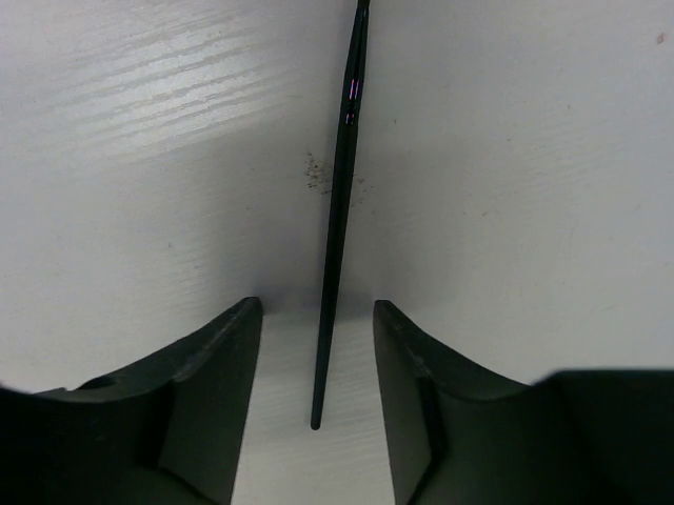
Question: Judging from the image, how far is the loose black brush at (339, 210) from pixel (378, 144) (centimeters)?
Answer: 2.4

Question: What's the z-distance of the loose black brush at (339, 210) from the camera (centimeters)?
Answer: 13.2

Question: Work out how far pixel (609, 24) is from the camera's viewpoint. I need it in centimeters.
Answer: 11.6

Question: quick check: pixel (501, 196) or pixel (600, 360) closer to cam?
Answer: pixel (501, 196)

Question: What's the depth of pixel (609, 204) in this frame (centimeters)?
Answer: 14.1

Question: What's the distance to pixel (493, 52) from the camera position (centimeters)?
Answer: 11.7

